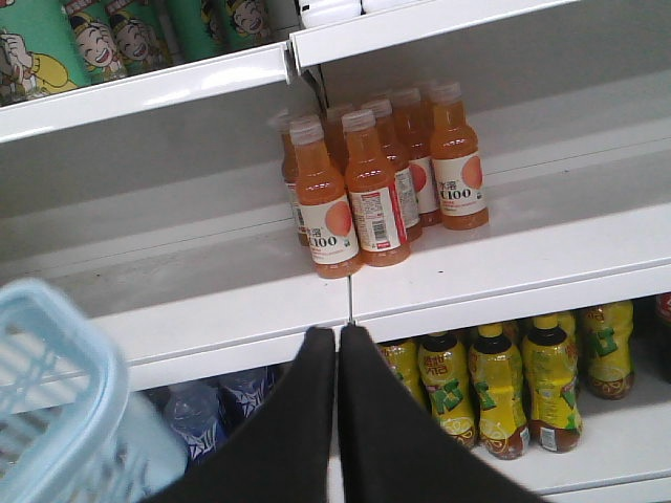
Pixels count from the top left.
Q1. Say the depth of the spot at pixel [627, 380].
A1. ~74.9 cm

Q2. Is the spot at pixel [588, 268] nearer to the point the photo was taken from than the spot at pixel [173, 42]?
A2. yep

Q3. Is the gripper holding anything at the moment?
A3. No, the gripper doesn't appear to be holding anything.

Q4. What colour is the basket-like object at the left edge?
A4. Light blue

Q5. Find the real distance, not the image one, between the basket at [53, 398] and the spot at pixel [491, 205].
A5. ~62.8 cm

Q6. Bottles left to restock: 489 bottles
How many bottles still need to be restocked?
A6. There are 489 bottles left to restock.

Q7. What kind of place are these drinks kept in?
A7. They are on white shelves, like those in a shop display.

